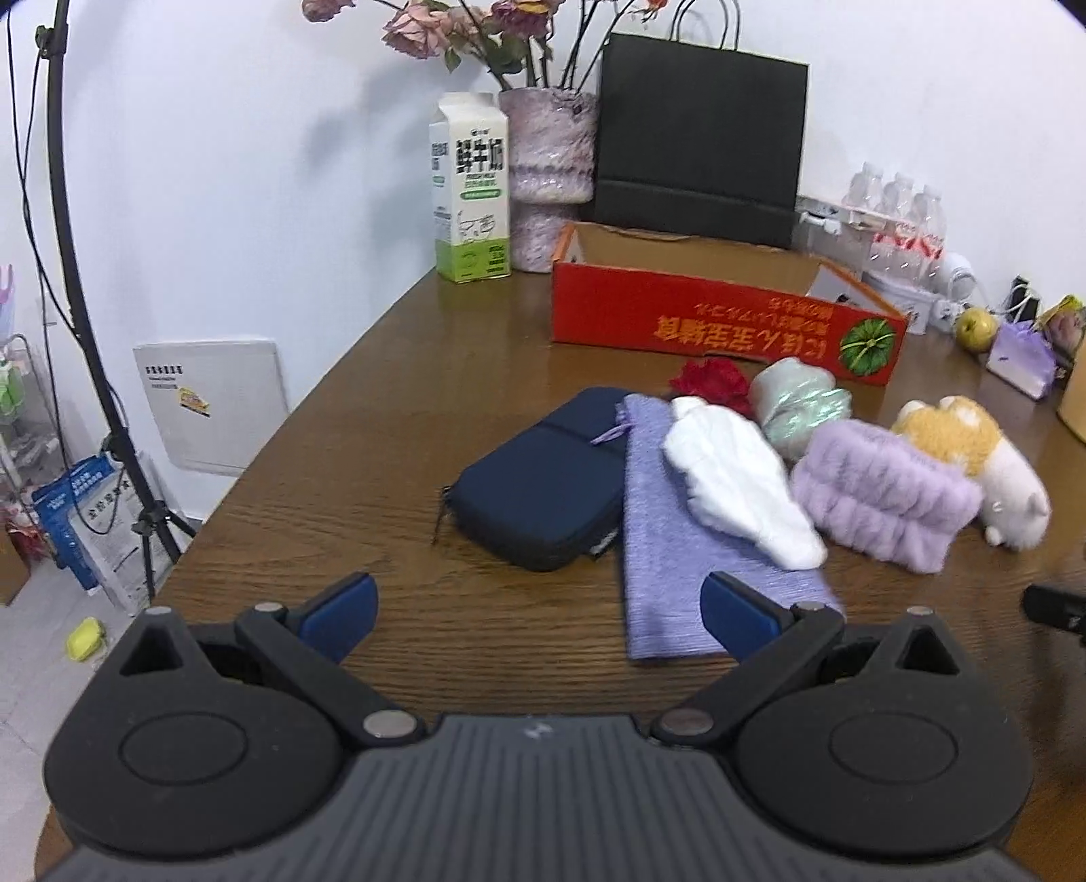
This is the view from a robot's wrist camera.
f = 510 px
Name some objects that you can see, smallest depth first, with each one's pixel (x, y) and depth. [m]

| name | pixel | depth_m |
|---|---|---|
| purple towel | [875, 494] | 0.205 |
| purple towel | [669, 555] | 0.210 |
| white cloth | [736, 484] | 0.224 |
| pale green scrunchie | [791, 397] | 0.277 |
| red scrunchie | [717, 380] | 0.313 |
| red cardboard box | [691, 296] | 0.382 |
| milk carton | [468, 132] | 0.479 |
| marbled ceramic vase | [552, 130] | 0.504 |
| black paper bag | [694, 140] | 0.506 |
| clear plastic bottle | [933, 235] | 0.559 |
| clear plastic bottle | [865, 189] | 0.569 |
| clear plastic bottle | [895, 200] | 0.569 |
| clear plastic bottle | [910, 264] | 0.589 |

